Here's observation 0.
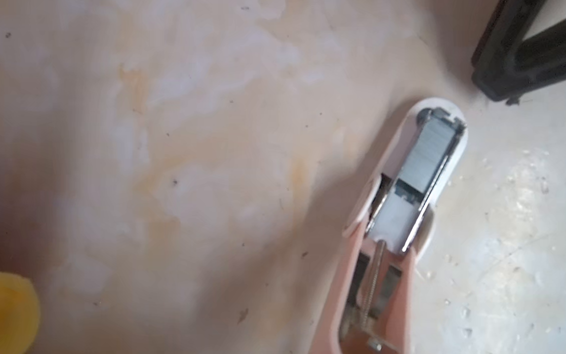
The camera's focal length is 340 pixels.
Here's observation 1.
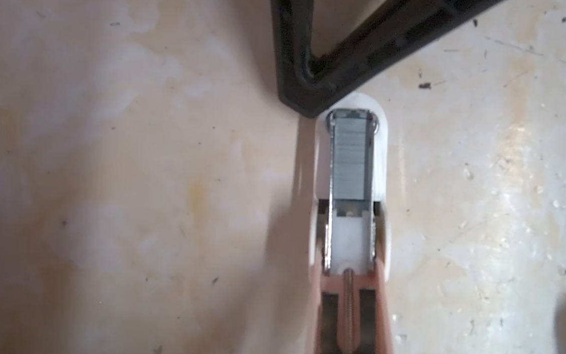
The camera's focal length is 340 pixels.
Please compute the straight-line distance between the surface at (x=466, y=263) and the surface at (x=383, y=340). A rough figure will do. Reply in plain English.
About 7 cm apart.
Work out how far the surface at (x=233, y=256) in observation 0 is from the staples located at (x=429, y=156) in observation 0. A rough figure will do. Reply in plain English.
Straight line: 9 cm.
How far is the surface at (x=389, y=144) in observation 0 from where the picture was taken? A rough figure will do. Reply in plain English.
Estimated at 14 cm.
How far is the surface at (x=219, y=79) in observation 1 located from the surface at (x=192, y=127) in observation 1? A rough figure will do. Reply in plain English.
Around 2 cm.
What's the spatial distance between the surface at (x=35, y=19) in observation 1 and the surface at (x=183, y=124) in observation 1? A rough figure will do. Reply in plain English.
roughly 6 cm
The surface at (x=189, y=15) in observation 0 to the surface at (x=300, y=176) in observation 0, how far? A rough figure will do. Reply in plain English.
I'd say 8 cm.
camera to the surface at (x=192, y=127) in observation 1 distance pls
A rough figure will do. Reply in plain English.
14 cm.
